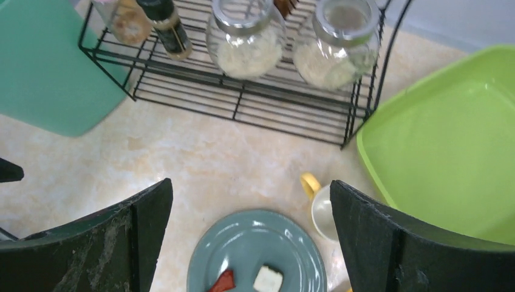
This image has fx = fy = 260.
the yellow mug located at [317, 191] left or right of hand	Right
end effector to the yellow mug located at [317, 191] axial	0.110 m
